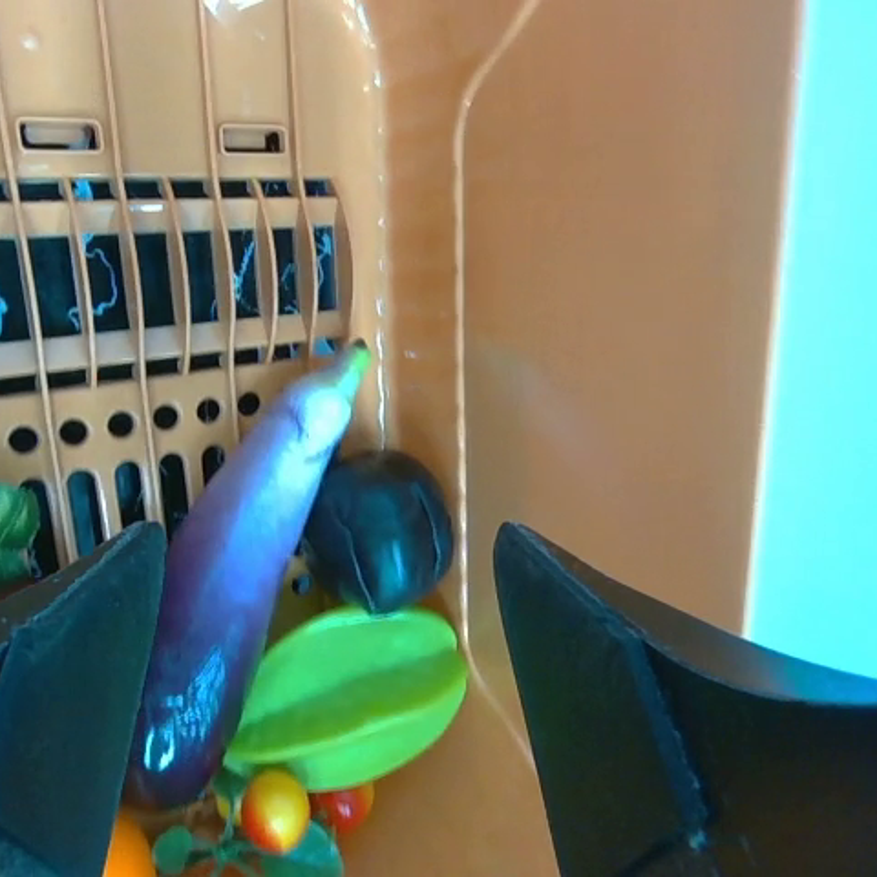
Give me the fingertip distance to the red fruit @ (x=346, y=808). (Unit: m) Answer in a sentence.
=> The separation between the fingertips and the red fruit @ (x=346, y=808) measures 0.170 meters.
Give me the fingertip distance to the purple vegetable @ (x=231, y=549). (Unit: m) Answer in a sentence.
=> The separation between the fingertips and the purple vegetable @ (x=231, y=549) measures 0.092 meters.
